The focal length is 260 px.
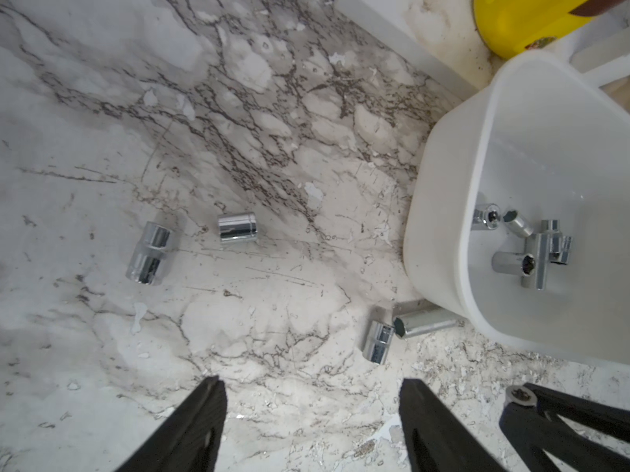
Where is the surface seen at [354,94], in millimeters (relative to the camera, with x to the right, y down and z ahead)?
(28, -93, 189)

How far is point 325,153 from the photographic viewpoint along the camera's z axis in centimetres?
18.2

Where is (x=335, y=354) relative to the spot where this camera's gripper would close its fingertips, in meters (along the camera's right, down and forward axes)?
(0.016, 0.027, 0.093)

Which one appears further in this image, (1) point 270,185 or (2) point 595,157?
(2) point 595,157

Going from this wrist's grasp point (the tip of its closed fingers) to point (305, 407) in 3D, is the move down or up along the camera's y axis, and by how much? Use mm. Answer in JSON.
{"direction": "down", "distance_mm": 58}

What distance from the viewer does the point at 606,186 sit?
247 mm

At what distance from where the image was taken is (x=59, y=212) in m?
0.133

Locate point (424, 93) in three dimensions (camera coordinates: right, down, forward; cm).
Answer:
(8.5, -10.4, 21.0)

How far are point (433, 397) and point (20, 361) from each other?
189 millimetres

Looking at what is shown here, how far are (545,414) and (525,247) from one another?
16.2 centimetres

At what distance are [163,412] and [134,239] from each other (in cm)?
9.4

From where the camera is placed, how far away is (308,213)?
0.586 ft

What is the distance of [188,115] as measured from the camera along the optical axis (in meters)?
0.153

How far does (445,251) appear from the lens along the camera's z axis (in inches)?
5.84

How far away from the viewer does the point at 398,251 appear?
0.204 metres

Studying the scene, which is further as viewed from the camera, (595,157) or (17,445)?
(595,157)

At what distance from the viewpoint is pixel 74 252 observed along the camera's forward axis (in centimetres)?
13.5

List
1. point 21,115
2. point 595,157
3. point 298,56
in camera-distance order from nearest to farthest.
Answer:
point 21,115
point 298,56
point 595,157

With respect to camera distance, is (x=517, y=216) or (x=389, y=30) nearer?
(x=389, y=30)

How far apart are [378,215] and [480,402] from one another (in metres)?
0.189

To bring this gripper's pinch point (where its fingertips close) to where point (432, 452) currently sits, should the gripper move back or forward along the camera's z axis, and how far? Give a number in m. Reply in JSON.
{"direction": "back", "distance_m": 0.025}

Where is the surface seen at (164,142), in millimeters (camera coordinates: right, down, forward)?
(-85, -49, 149)

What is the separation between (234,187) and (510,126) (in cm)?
21.9

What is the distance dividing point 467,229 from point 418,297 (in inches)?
3.45

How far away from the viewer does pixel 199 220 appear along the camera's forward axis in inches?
6.12

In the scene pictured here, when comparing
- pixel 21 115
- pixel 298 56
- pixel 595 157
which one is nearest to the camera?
pixel 21 115

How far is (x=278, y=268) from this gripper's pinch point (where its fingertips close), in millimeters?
87
